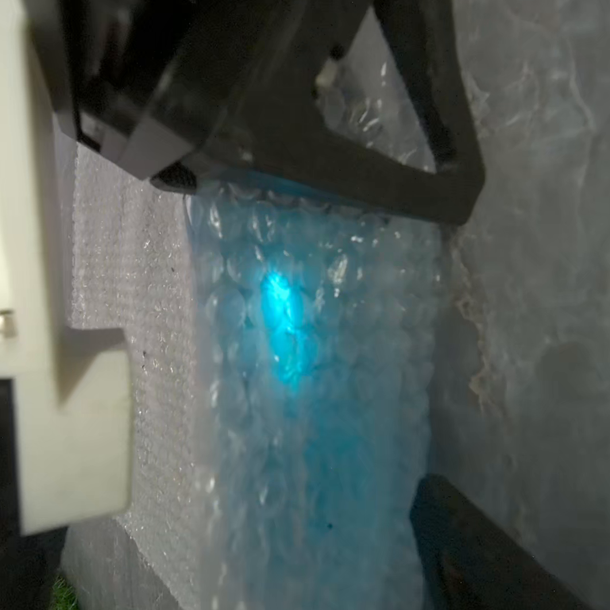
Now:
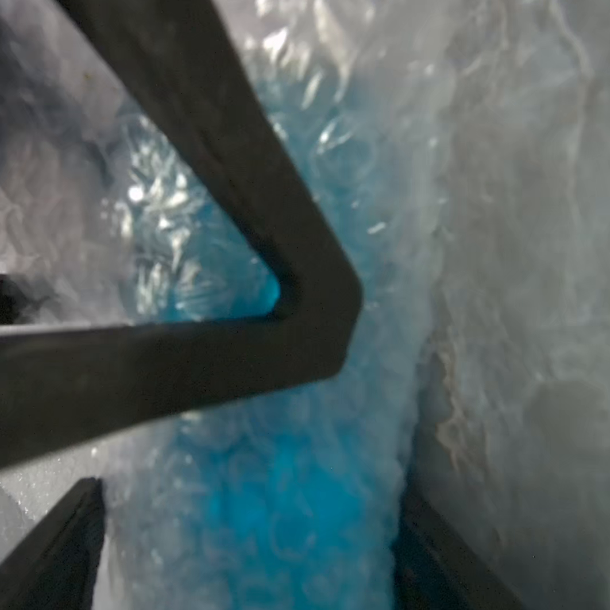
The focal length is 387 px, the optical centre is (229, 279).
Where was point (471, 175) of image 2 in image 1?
[507, 195]
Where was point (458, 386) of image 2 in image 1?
[488, 347]
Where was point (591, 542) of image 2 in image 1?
[578, 461]
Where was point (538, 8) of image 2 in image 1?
[561, 84]
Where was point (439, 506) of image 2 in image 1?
[467, 439]
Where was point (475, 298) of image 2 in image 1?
[505, 283]
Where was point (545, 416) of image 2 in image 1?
[550, 369]
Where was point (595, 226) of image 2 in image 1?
[593, 234]
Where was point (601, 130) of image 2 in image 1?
[599, 169]
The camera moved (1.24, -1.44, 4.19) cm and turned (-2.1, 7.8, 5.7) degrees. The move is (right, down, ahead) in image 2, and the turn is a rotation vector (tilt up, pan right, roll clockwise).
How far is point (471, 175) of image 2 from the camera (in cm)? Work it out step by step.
In image 1: (507, 195)
Lens distortion: small, but non-square pixels can throw off triangulation
Estimated depth ≈ 8.1 cm
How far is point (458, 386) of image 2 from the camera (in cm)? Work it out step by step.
In image 1: (488, 347)
Lens distortion: small, but non-square pixels can throw off triangulation
Estimated depth ≈ 8.6 cm
